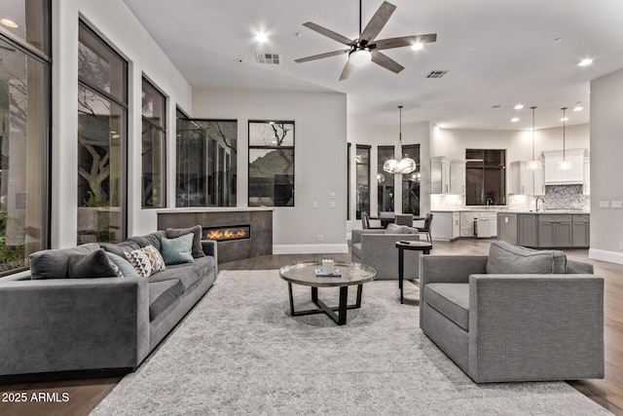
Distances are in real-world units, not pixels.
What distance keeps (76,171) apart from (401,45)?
351cm

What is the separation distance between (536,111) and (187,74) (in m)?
8.50

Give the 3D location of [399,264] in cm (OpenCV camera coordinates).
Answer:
(105, 67, 384)

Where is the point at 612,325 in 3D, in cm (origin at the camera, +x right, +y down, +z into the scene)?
(276, 108, 295)

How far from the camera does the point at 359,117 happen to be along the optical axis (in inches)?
365

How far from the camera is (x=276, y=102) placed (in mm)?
7160

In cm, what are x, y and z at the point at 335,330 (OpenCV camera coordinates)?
(21, 106, 280)

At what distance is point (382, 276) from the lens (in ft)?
15.0

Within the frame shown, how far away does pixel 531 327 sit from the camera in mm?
1926

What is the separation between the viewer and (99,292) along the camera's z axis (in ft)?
6.67

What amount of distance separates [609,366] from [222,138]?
271 inches

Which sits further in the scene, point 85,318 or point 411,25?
point 411,25

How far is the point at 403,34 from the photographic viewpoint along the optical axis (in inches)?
183

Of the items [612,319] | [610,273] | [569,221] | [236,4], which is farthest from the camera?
[569,221]

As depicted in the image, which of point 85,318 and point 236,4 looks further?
point 236,4

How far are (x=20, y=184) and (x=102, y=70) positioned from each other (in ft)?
5.93

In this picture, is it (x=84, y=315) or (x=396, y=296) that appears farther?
(x=396, y=296)

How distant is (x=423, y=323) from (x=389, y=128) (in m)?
8.40

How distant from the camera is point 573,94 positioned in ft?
23.3

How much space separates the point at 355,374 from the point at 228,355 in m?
0.94

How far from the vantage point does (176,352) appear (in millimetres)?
2406

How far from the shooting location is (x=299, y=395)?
1.86 metres

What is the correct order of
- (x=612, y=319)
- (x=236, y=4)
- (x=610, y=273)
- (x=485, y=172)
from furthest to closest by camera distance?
(x=485, y=172)
(x=610, y=273)
(x=236, y=4)
(x=612, y=319)
